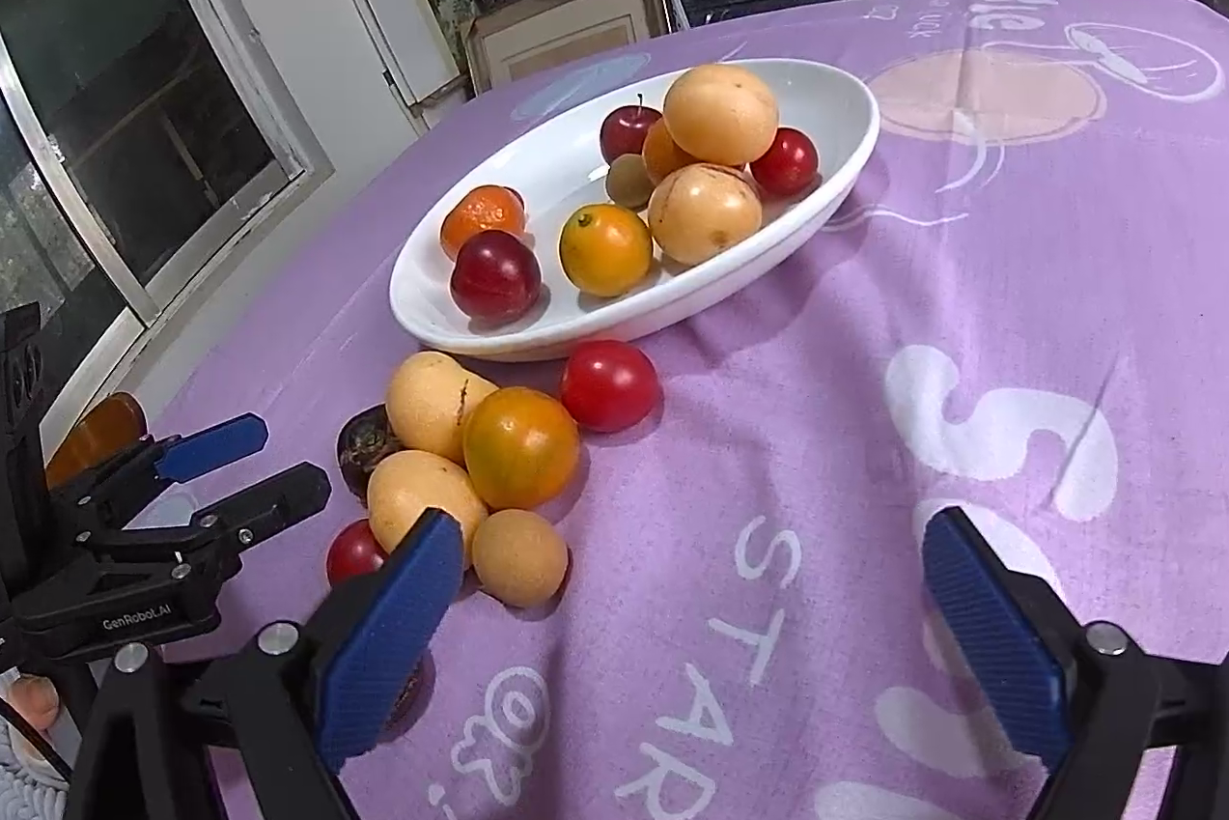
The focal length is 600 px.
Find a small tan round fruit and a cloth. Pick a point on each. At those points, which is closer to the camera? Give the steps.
Small tan round fruit: pixel (703, 212), depth ≈ 22.0 cm
Cloth: pixel (1116, 298), depth ≈ 17.0 cm
Comparison: 17.0 < 22.0
Answer: cloth
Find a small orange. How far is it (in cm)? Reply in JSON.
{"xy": [488, 207], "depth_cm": 28.0}
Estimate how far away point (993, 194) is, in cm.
23.0
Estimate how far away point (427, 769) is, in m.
0.13
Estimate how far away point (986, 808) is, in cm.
8.5
